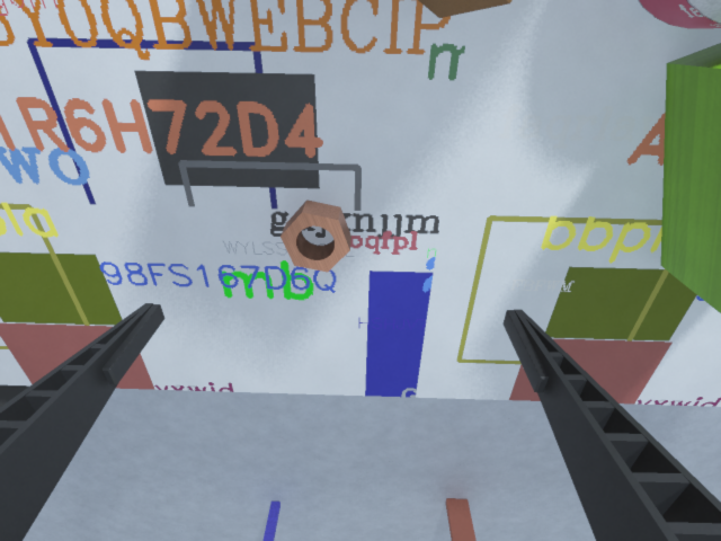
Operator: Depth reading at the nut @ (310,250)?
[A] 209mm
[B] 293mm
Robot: A
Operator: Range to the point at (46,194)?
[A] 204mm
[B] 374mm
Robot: A
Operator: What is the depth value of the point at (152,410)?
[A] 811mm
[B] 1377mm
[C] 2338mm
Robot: B
